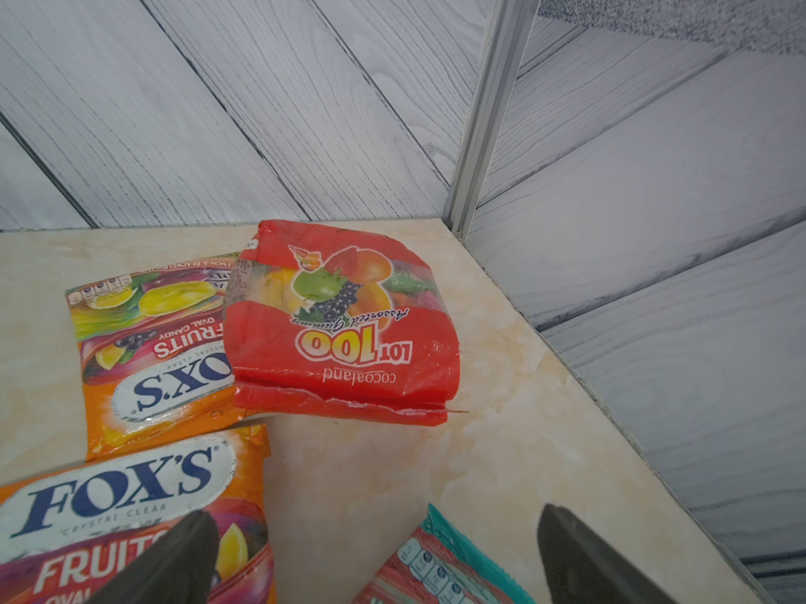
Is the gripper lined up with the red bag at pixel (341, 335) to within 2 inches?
Yes

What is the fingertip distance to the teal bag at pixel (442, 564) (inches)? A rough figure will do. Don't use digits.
Four inches

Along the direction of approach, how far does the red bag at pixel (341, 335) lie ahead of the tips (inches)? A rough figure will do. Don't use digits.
Four inches

